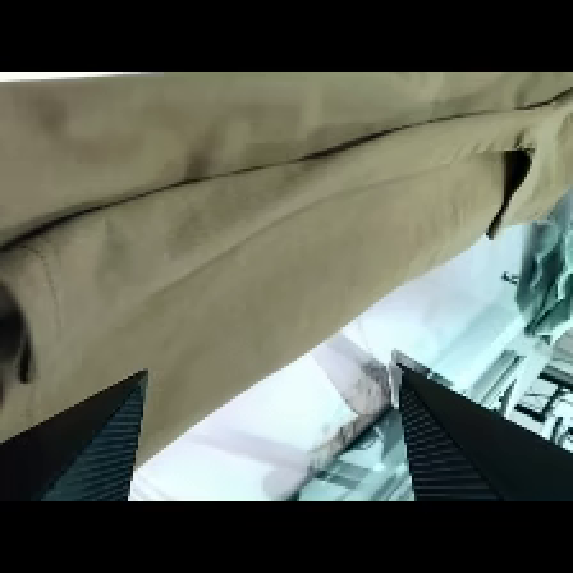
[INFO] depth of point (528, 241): 77 cm
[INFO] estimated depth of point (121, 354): 27 cm
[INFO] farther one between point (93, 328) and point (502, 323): Point (502, 323)
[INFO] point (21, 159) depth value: 20 cm
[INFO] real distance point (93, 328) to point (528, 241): 66 cm
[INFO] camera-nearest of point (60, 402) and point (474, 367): Point (60, 402)
